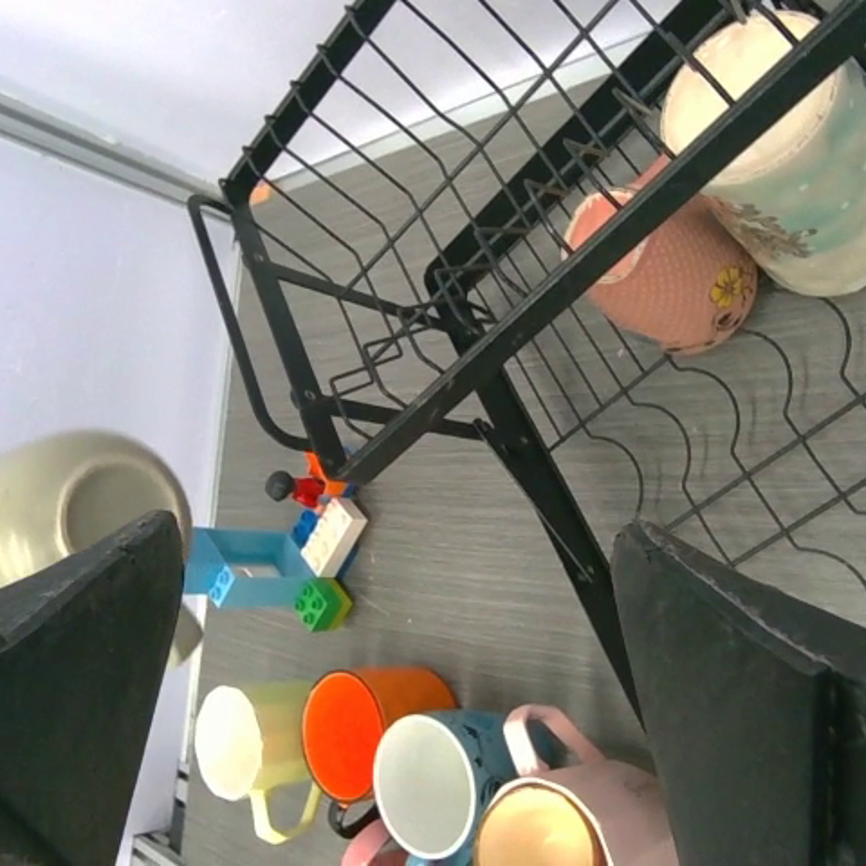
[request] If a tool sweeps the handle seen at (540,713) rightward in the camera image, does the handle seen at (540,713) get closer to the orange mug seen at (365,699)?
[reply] no
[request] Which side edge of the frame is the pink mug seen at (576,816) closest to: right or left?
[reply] right
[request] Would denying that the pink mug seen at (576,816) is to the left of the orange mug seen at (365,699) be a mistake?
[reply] no
